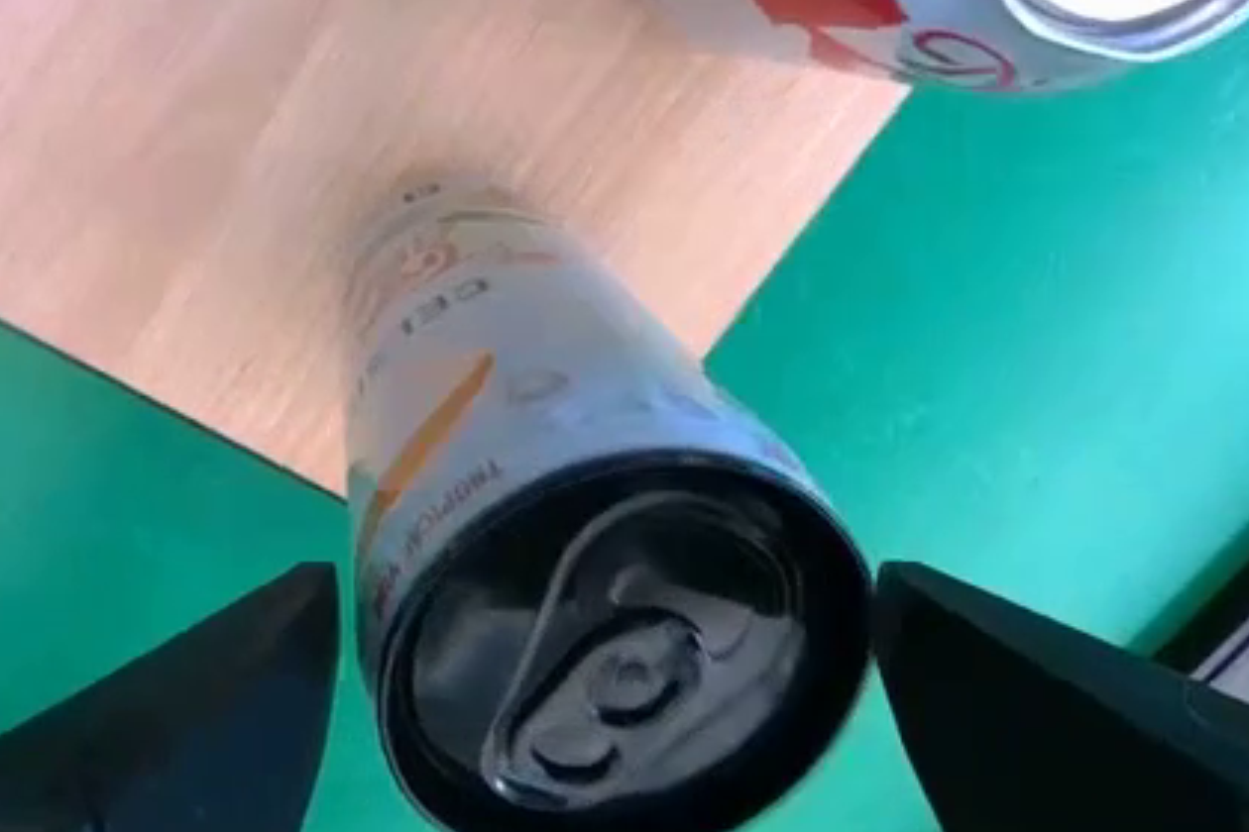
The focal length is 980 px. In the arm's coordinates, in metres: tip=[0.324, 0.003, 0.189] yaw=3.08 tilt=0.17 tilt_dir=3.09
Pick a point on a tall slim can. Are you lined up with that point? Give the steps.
Tall slim can: pixel (545, 548)
Spot straight below the gripper: (635, 622)
Offset right in the picture ≈ -0.011 m
Offset up in the picture ≈ 0.013 m
Picture right, in the arm's axes = (cos(yaw), sin(yaw)) = (cos(3.08), sin(3.08)) = (-0.998, 0.062)
Picture up, in the arm's axes = (-sin(yaw), cos(yaw)) = (-0.062, -0.998)
Move = offset right · picture right + offset up · picture up = -0.011 · (-0.998, 0.062) + 0.013 · (-0.062, -0.998) = (0.010, -0.014) m
New position = tip + move = (0.324, 0.003) + (0.010, -0.014) = (0.334, -0.011) m
Distance to move = √(0.010² + (-0.014)²) = 0.017 m
Lined up (within 0.02 m)? 0.017 < 0.02, so yes
